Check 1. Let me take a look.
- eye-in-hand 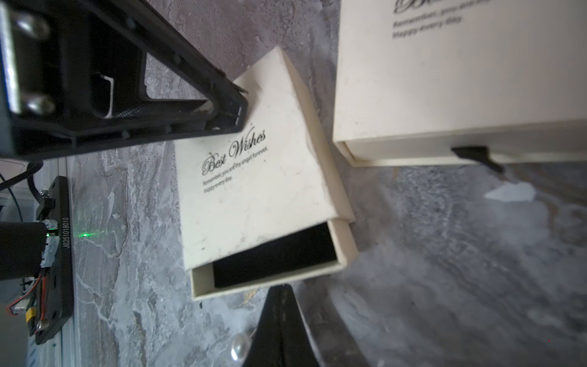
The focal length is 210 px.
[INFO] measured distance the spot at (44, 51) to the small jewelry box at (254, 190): 0.080 m
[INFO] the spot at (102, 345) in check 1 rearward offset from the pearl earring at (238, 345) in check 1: 0.067 m
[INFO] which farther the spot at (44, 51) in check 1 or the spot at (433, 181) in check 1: The spot at (433, 181) in check 1
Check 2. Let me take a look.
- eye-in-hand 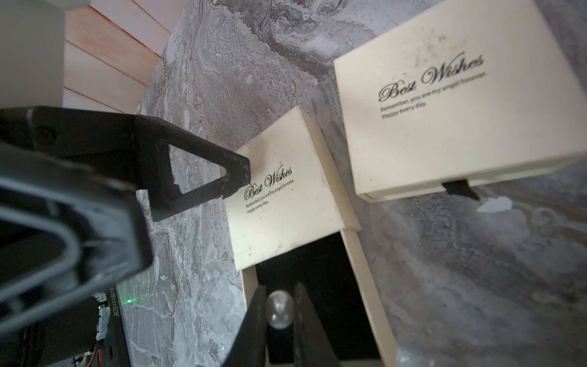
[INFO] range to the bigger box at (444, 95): 0.090 m
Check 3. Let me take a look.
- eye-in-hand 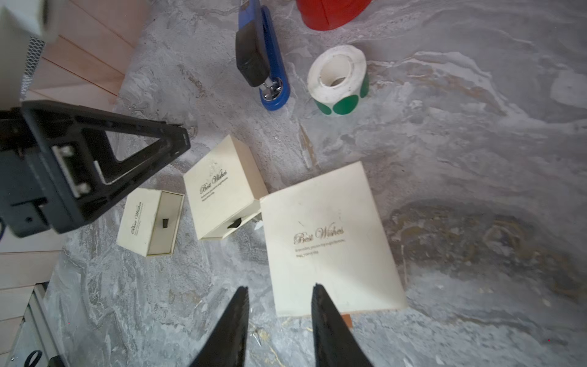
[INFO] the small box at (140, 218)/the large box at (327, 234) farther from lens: The small box
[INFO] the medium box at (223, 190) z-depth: 0.216 m
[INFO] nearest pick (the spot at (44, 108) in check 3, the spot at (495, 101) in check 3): The spot at (44, 108) in check 3
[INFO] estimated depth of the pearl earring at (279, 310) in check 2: 0.079 m
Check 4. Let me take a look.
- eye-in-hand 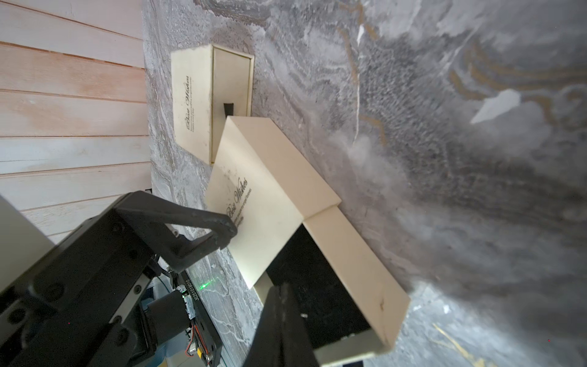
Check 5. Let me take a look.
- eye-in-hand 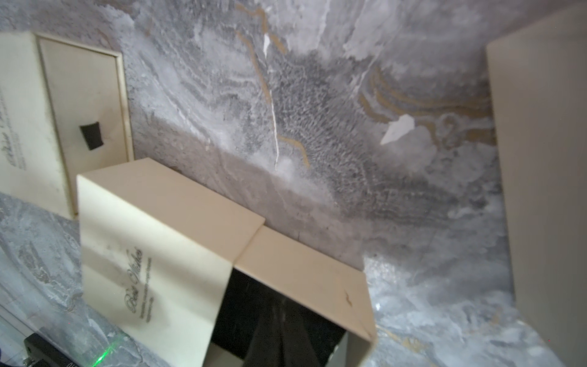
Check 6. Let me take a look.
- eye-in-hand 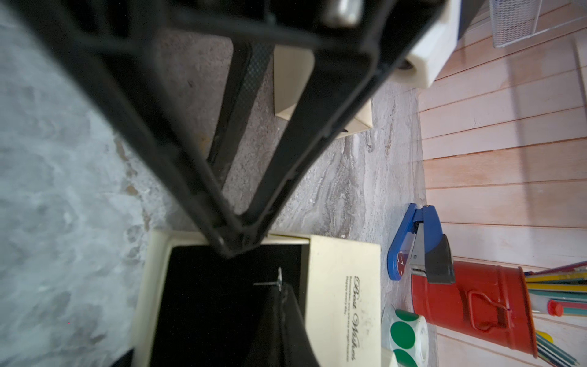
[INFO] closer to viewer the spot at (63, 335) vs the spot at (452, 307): The spot at (63, 335)
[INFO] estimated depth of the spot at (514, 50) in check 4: 0.066 m
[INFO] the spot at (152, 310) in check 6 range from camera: 0.074 m
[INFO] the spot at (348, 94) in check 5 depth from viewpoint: 0.081 m
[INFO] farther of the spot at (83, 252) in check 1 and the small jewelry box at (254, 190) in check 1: The spot at (83, 252) in check 1
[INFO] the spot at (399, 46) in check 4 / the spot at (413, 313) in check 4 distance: 0.117 m
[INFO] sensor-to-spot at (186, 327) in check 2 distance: 0.201 m
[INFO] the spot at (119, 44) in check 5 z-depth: 0.111 m
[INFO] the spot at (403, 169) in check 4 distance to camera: 0.095 m
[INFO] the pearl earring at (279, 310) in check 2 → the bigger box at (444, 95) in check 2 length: 0.110 m
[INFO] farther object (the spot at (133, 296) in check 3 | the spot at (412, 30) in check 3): The spot at (133, 296) in check 3
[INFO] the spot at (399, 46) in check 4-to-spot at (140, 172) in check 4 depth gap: 0.427 m
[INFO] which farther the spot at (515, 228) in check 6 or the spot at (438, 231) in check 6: The spot at (515, 228) in check 6
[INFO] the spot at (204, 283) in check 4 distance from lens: 0.310 m
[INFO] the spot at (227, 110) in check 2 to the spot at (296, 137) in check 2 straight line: 0.135 m
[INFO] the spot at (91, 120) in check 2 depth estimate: 0.101 m
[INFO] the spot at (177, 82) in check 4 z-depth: 0.183 m
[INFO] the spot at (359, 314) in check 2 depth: 0.104 m
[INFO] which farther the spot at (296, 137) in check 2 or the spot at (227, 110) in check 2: The spot at (227, 110) in check 2
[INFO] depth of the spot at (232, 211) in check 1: 0.098 m
